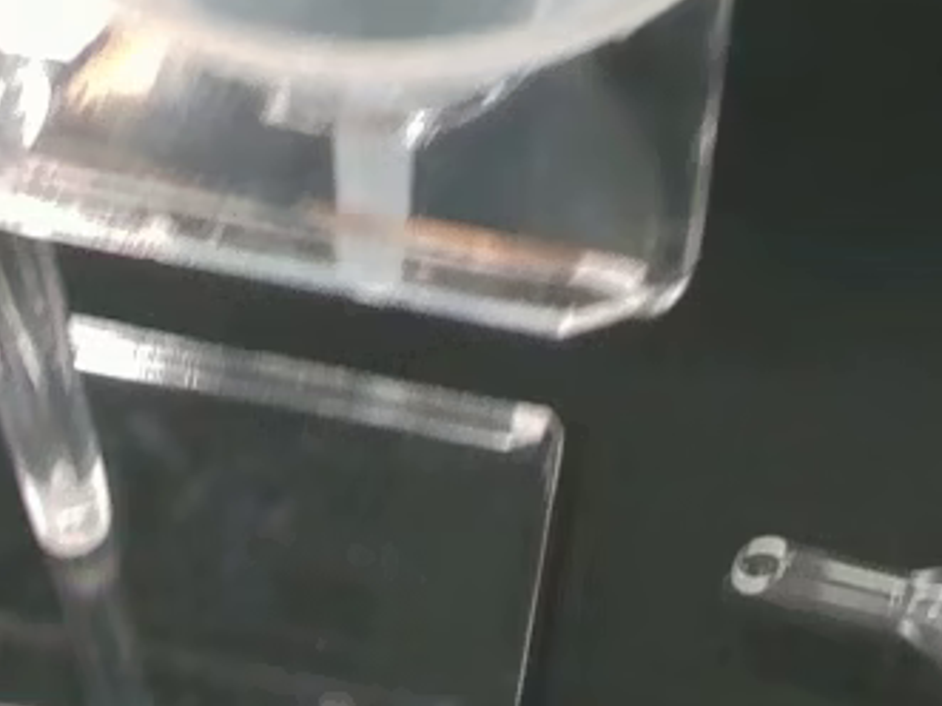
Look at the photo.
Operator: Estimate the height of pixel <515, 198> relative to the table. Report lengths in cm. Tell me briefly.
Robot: Measured up from the table, pixel <515, 198> is at 18.1 centimetres.
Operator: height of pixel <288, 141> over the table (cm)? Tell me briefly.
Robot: Relative to the table, the height of pixel <288, 141> is 18.0 centimetres.
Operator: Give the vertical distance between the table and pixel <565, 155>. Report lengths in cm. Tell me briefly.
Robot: Relative to the table, the height of pixel <565, 155> is 18.2 centimetres.
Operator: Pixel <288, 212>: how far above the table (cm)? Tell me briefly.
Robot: Measured up from the table, pixel <288, 212> is at 17.8 centimetres.
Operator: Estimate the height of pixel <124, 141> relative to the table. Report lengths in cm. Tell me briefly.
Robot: Relative to the table, the height of pixel <124, 141> is 17.8 centimetres.
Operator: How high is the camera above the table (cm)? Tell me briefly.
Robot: The camera is 34.1 centimetres above the table.
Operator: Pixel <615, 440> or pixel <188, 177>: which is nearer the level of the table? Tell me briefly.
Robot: The one that's lower is pixel <615, 440>.
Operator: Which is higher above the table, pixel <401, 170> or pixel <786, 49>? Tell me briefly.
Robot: Of pixel <401, 170> and pixel <786, 49>, pixel <401, 170> is higher.
